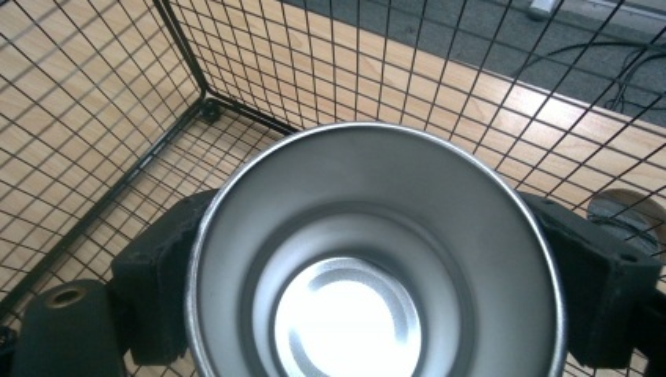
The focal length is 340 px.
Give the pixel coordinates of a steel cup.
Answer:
(369, 259)

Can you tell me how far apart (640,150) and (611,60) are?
1.155 meters

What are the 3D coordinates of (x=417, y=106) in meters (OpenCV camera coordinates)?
(0.060, -0.058, 0.243)

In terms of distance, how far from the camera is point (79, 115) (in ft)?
0.845

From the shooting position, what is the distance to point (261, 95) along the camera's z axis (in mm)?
251

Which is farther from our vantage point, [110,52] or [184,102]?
[110,52]

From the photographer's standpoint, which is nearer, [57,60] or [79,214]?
[79,214]

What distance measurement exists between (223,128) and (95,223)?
0.102 m

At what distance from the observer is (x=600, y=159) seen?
220mm

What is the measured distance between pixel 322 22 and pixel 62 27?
9.22 inches

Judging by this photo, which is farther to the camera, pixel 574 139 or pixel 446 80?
pixel 446 80

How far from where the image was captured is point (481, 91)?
0.811 ft

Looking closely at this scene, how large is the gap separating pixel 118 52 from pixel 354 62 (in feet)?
0.657

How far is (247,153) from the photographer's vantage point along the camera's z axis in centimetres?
23.2

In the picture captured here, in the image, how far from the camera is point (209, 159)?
0.232 m

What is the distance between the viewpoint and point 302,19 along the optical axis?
29.4cm

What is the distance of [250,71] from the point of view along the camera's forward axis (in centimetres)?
26.5

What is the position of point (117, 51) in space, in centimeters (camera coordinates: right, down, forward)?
(-18.3, -11.7, 28.8)
